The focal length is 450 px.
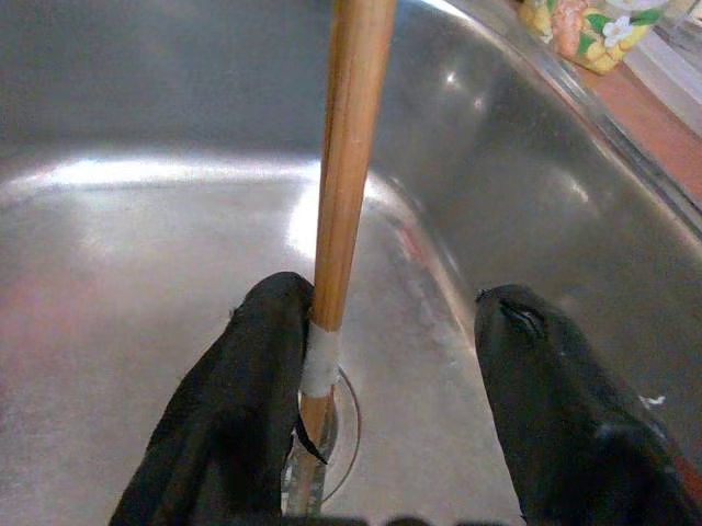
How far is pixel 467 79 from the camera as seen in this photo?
274mm

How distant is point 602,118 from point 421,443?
219 millimetres

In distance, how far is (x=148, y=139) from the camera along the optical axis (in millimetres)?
259

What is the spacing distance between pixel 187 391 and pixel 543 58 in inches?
11.26

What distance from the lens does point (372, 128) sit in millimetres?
82

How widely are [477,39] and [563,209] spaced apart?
4.48 inches

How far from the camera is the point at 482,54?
0.265m

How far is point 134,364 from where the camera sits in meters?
0.233

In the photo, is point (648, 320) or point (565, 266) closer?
point (648, 320)

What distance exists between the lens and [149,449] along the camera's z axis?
0.060 meters

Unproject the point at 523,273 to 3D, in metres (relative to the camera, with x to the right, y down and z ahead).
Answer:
(0.109, 0.005, 0.286)

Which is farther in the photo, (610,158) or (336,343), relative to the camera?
(610,158)

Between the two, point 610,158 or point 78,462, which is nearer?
point 78,462

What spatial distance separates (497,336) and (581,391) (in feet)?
0.078

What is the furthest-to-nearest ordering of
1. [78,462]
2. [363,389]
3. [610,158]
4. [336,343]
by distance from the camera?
[363,389], [610,158], [78,462], [336,343]

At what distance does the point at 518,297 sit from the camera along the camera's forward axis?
87 mm

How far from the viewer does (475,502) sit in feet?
0.851

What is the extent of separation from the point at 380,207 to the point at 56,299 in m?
0.220

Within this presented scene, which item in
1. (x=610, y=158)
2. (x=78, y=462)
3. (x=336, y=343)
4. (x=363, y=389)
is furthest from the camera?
(x=363, y=389)

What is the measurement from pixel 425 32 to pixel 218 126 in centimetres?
13.7

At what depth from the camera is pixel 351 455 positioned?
0.255 metres

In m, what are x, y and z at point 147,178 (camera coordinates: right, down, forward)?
(-0.130, -0.055, 0.274)

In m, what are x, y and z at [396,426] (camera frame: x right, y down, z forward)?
(0.025, 0.099, 0.271)
